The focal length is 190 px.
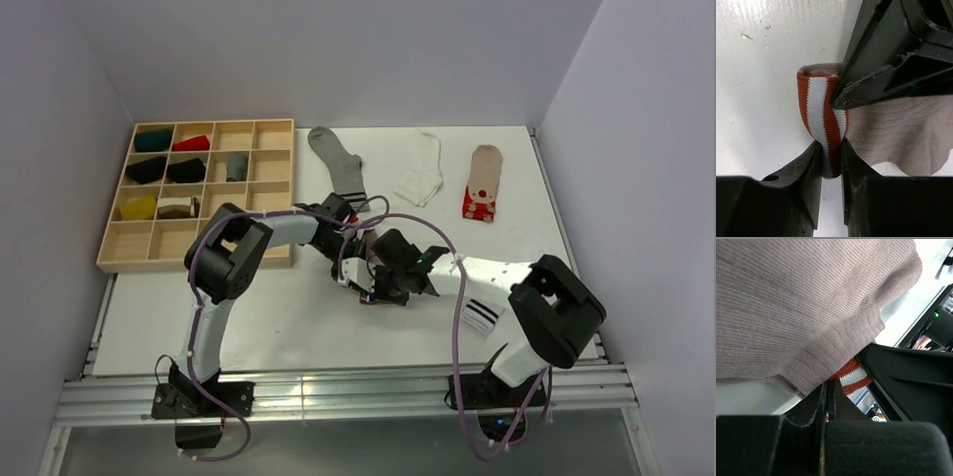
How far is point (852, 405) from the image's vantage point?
0.092 meters

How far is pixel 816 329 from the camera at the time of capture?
10.1 centimetres

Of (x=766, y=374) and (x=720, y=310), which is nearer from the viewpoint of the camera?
(x=720, y=310)

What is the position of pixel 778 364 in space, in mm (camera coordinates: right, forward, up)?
(-28, 99, -4)

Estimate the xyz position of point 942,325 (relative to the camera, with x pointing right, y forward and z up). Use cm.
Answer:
(21.1, 37.1, 6.3)

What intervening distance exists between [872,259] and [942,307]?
34.7 centimetres

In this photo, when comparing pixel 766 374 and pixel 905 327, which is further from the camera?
pixel 905 327

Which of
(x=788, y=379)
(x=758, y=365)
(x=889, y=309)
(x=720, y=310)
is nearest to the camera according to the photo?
(x=720, y=310)

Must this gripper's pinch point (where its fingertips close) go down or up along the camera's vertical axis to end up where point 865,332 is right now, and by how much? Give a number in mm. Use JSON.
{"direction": "up", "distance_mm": 37}

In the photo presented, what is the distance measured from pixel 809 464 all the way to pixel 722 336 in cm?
5.2

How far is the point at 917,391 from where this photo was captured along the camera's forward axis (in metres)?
0.135

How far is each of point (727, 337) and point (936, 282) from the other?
1.031ft

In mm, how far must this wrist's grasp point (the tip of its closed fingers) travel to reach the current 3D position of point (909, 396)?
58

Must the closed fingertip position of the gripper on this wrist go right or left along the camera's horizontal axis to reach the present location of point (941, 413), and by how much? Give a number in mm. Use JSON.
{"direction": "right", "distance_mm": 75}

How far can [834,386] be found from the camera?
0.123m

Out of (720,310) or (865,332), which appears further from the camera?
(865,332)

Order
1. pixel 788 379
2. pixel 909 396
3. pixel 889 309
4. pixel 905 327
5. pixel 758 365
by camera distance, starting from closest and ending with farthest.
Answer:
pixel 758 365 → pixel 788 379 → pixel 909 396 → pixel 889 309 → pixel 905 327

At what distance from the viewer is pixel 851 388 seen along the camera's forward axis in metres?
0.152

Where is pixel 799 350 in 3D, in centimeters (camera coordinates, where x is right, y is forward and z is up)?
(-1.9, 10.5, 0.4)

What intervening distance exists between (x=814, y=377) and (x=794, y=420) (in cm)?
5.3

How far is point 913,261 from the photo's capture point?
4.83 inches

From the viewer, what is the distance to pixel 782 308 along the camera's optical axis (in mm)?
76

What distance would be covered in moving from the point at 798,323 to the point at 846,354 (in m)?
0.057

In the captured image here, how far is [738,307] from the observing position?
0.063m

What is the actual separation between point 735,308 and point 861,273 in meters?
0.066

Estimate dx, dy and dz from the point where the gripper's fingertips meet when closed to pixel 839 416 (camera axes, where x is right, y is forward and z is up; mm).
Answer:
(5, -72, -5)

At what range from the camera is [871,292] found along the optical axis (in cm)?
11.8
